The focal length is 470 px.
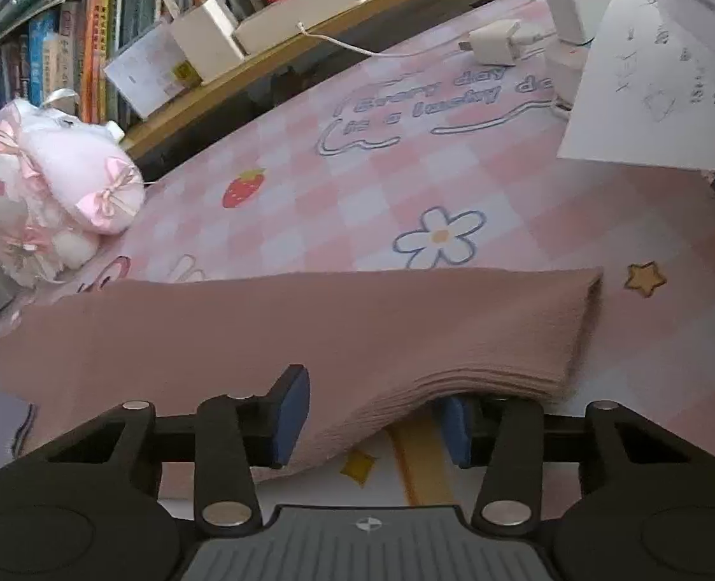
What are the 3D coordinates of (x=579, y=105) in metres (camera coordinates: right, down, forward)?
(0.088, -0.072, 0.163)

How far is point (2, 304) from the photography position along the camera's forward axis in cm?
44.9

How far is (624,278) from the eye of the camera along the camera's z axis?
0.155 meters

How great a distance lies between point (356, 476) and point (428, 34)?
0.338 metres

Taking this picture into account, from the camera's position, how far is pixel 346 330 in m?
0.175

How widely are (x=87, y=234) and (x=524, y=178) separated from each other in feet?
1.200

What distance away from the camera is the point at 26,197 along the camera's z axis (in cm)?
33.7

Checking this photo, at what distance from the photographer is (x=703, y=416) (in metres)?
0.115

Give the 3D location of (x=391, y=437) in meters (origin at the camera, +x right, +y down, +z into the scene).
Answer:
(0.012, 0.052, 0.164)

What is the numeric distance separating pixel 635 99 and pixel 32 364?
422 mm

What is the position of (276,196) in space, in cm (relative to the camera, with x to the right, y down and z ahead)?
(-5.2, -6.0, 29.7)

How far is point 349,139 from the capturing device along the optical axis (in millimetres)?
299

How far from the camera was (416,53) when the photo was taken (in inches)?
13.22

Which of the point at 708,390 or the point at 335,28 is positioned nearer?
the point at 708,390

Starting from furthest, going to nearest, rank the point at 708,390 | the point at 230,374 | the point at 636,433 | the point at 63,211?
the point at 63,211 > the point at 230,374 > the point at 708,390 > the point at 636,433

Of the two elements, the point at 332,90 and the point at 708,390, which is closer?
the point at 708,390

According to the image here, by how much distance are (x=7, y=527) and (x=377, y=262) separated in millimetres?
189

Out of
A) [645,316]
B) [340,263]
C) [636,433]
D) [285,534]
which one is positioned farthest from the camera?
[340,263]

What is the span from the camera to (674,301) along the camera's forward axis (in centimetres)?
14.0

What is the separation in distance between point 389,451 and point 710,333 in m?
0.119

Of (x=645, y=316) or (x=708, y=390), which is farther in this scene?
(x=645, y=316)

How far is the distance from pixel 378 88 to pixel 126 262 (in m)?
0.239

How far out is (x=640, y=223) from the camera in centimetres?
16.4
